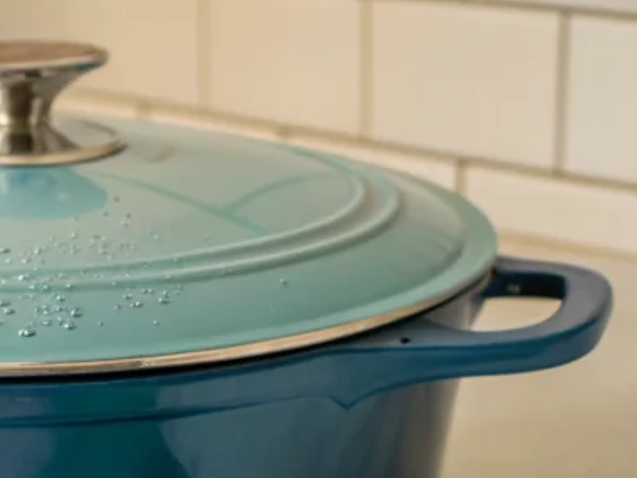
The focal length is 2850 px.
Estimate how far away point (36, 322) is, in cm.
70.7
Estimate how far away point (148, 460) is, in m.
0.72
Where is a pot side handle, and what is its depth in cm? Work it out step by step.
Pixel: (473, 346)
Opposite edges: (336, 381), (611, 297)
Apparent size = sqrt((611 - 336)^2 + (381 - 297)^2) = 288 px
True size ≈ 7.5 cm
Depth = focal length * true size / apparent size = 2850 * 7.5 / 288 = 74.2 cm
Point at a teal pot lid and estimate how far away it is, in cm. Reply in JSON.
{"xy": [4, 245], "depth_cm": 74.0}
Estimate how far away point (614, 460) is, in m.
0.96
